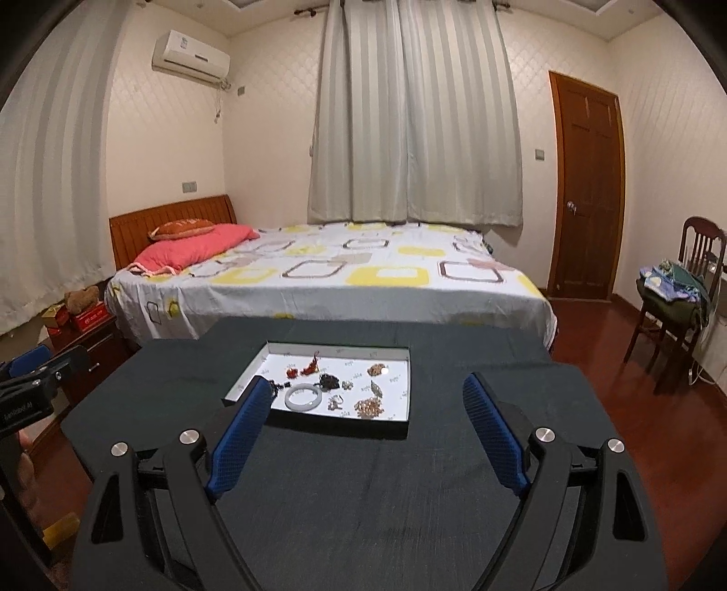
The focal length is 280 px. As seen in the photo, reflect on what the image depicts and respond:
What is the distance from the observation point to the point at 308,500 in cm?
29.0

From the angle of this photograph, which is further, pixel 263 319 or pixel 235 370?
pixel 263 319

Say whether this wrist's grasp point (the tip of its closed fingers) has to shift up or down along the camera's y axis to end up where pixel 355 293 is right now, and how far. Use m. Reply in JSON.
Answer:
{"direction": "up", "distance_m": 0.069}

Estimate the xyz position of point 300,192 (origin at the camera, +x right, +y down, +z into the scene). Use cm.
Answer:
(-55.5, -93.2, 213.2)

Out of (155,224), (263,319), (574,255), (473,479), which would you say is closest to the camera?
(473,479)

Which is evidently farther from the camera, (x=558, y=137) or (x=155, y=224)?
(x=558, y=137)

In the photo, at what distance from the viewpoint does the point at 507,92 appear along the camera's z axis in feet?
4.748

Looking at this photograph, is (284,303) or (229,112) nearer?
(284,303)

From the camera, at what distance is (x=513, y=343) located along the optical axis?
626 mm

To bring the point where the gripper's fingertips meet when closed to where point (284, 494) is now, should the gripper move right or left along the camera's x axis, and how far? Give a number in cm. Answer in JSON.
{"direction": "left", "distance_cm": 11.1}

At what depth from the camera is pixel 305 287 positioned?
0.839 metres

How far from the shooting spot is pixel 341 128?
1819 mm

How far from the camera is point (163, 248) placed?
1248 millimetres

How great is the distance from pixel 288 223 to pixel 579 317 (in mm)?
2538

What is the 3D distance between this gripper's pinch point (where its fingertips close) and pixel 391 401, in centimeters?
36.2

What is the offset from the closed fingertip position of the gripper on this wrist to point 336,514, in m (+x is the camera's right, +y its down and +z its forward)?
(-0.039, 0.221, 0.141)

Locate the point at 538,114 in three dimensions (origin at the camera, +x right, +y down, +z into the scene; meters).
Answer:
(1.350, -1.506, 1.504)

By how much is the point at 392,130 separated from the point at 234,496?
2146mm

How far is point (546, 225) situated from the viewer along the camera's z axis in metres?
1.864

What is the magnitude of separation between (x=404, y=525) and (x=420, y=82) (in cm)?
228.5

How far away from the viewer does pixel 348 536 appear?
24.2 centimetres

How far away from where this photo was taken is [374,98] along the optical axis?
5.455ft

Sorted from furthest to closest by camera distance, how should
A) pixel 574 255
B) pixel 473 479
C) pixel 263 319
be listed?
pixel 574 255 > pixel 263 319 > pixel 473 479

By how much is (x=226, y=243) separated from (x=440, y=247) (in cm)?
127.1

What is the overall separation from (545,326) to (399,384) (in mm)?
525

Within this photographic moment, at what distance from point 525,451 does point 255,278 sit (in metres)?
1.015

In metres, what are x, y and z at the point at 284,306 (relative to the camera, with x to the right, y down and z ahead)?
(-0.262, 0.003, 0.856)
